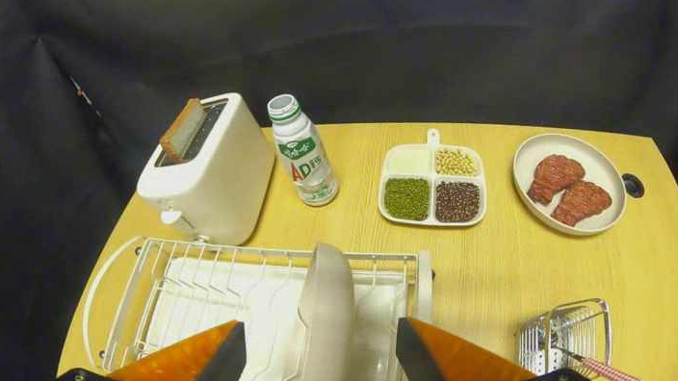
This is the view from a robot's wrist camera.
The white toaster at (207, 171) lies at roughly 360 mm from the camera.
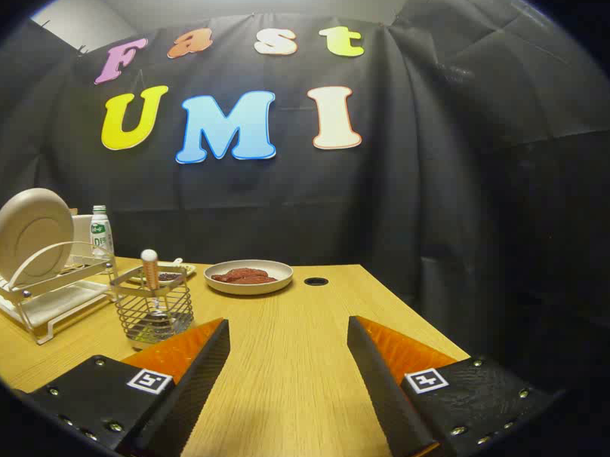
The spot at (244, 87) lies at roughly 758 mm from the camera.
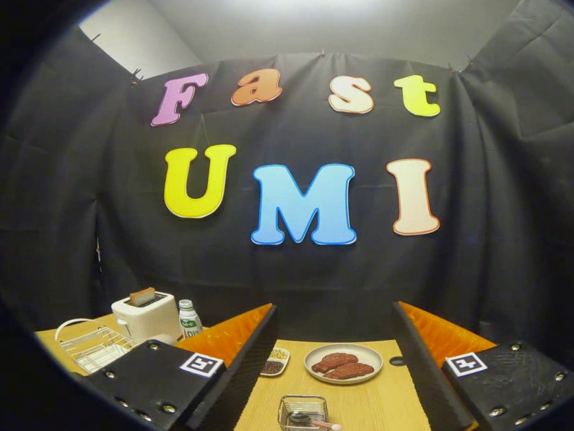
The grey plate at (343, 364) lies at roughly 474 mm from the camera.
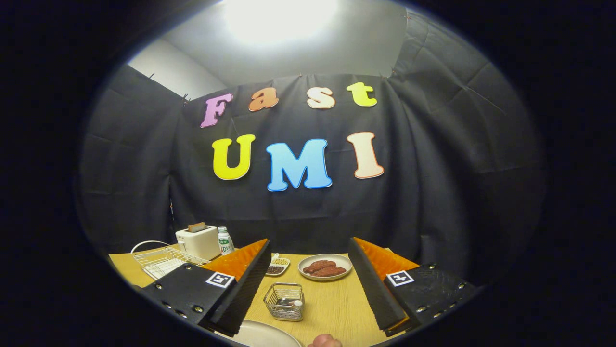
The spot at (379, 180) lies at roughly 789 mm from the camera.
